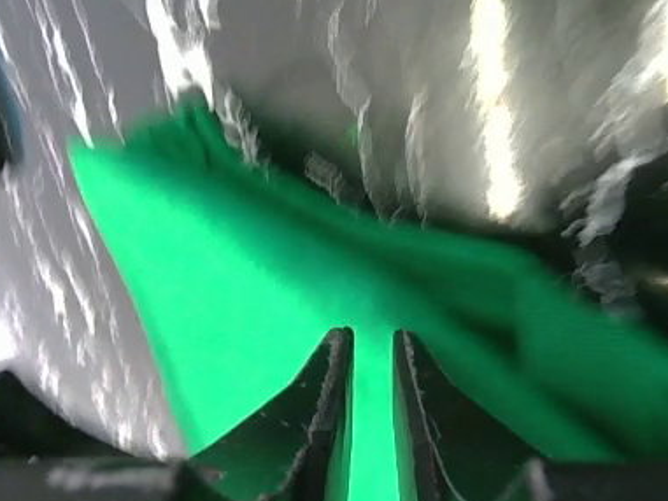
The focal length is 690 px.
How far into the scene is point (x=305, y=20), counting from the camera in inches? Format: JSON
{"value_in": 6.6}
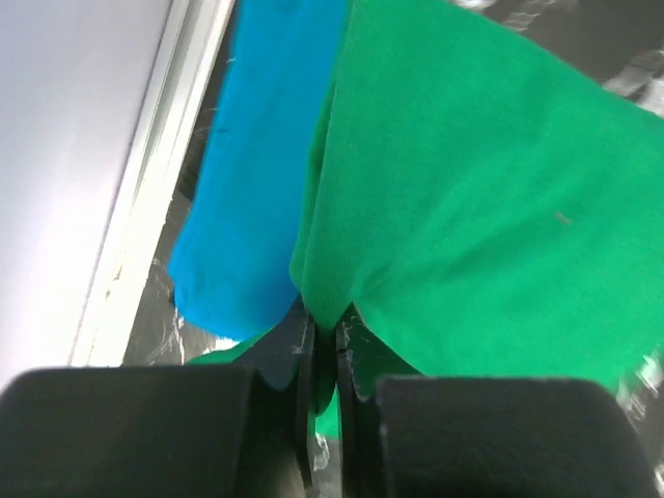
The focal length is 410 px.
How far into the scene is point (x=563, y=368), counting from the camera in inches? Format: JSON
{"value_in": 9.2}
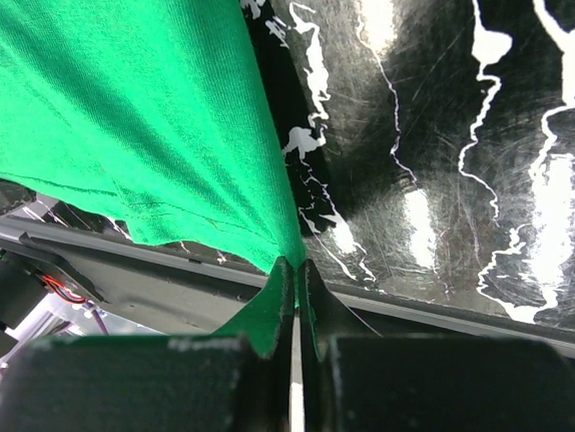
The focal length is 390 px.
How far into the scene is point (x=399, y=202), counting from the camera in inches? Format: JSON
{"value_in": 4.7}
